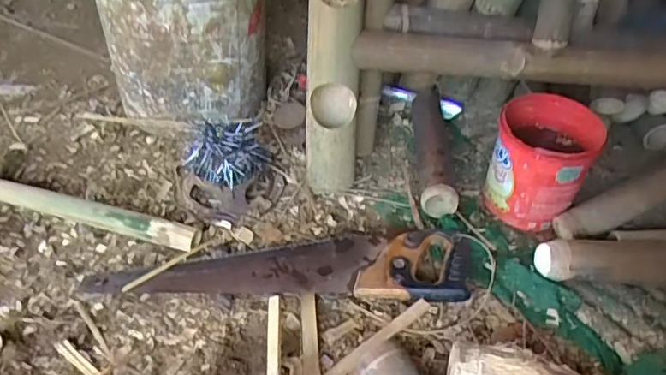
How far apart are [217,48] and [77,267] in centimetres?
37.6

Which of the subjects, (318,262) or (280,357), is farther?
(318,262)

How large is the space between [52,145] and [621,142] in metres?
0.998

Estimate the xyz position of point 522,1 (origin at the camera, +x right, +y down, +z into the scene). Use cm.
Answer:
(35.2, -34.6, 101.6)

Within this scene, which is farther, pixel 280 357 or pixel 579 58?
pixel 579 58

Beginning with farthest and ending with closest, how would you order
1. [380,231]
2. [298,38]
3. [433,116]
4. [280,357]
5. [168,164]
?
[298,38], [433,116], [168,164], [380,231], [280,357]

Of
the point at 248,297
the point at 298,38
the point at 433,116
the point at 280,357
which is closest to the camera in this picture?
the point at 280,357

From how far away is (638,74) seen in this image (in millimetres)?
782

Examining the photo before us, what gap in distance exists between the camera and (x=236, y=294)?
698 mm

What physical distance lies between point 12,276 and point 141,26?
38.6cm

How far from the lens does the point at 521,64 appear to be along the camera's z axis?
0.778 m

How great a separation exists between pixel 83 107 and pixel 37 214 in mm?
273

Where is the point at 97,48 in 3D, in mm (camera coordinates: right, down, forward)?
(-487, -288, 1130)

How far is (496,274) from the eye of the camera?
2.407ft

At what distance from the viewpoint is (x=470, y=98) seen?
41.33 inches

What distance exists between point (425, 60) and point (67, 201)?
1.772 feet

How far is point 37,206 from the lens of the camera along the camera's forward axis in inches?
30.62

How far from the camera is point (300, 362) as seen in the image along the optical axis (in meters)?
0.634

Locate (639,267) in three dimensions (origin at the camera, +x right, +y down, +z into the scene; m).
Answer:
(0.411, 0.107, 0.733)

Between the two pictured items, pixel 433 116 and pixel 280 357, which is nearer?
pixel 280 357

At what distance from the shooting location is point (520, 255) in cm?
76.4

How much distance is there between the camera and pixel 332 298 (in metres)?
0.708

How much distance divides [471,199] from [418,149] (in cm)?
13.0
